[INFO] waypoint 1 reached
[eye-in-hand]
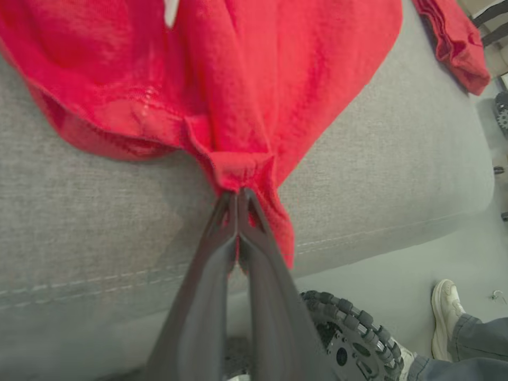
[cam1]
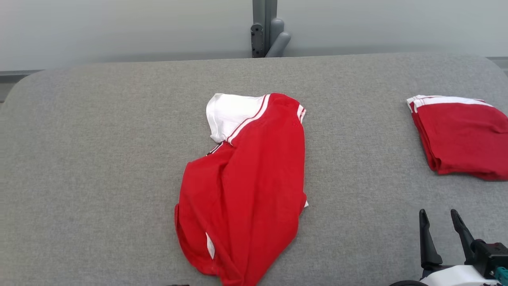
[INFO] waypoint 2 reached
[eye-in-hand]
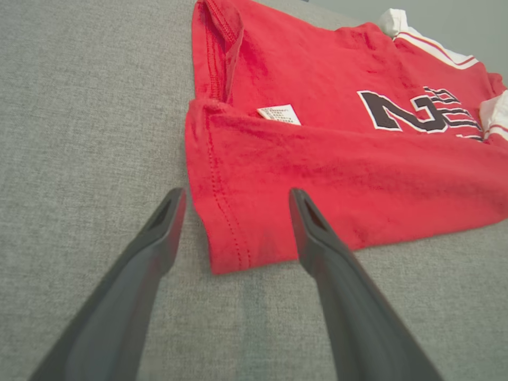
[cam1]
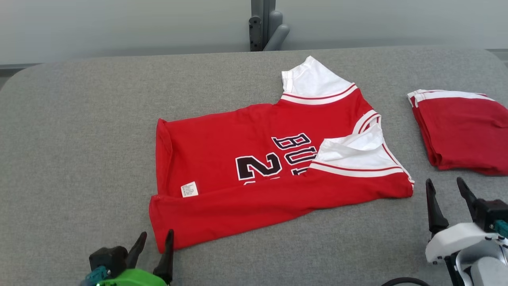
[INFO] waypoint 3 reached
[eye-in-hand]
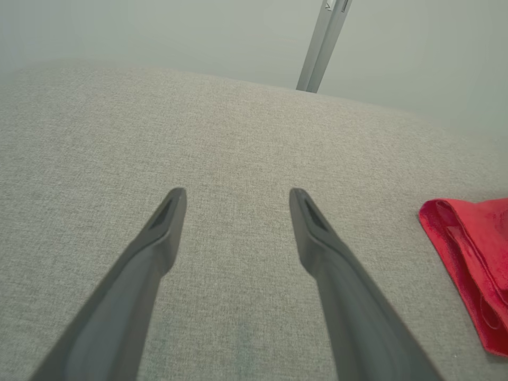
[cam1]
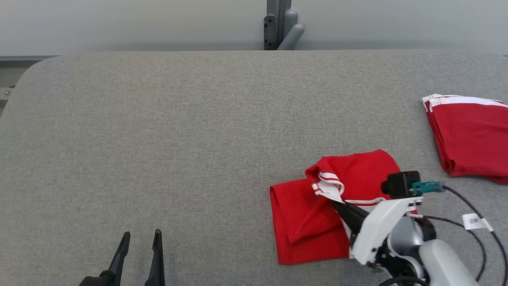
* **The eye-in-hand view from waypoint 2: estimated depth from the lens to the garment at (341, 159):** 16.3 centimeters
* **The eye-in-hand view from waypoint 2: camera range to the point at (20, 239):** 10.2 centimeters
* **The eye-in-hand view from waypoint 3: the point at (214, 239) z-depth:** 19.1 centimeters
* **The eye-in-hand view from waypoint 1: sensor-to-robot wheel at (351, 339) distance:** 38.8 centimeters
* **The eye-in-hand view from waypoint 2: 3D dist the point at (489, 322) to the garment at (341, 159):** 14.0 centimeters
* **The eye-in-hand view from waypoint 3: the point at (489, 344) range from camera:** 18.4 centimeters
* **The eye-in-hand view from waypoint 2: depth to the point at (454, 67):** 33.2 centimeters
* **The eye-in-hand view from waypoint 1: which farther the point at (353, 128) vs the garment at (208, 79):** The point at (353, 128)
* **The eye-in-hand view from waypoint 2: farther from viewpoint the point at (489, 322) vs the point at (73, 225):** The point at (489, 322)
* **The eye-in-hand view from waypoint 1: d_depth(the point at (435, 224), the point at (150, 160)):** 19.4 centimeters
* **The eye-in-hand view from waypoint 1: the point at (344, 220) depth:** 19.1 centimeters
